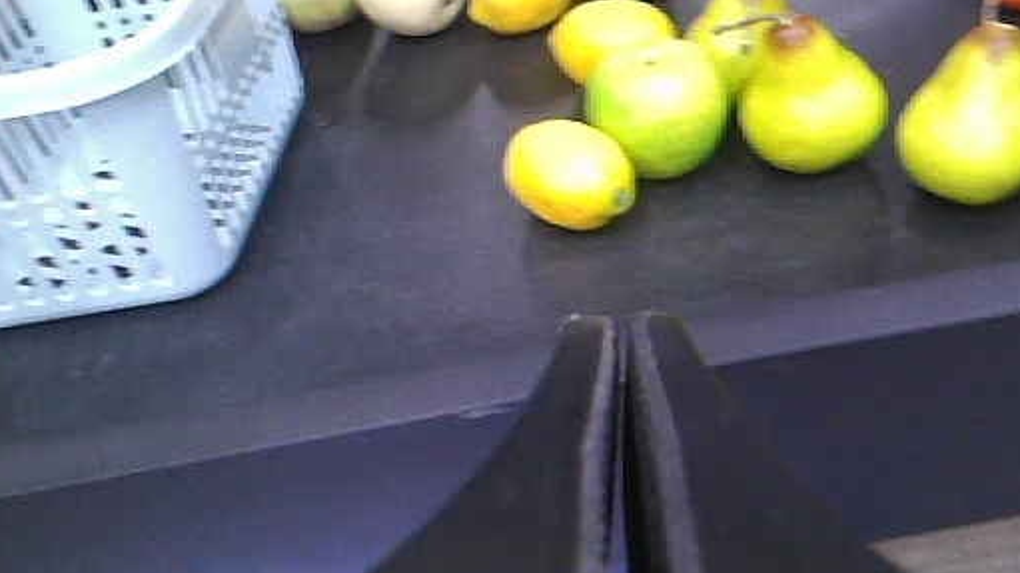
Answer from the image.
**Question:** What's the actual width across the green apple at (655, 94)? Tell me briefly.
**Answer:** Approximately 8.2 cm.

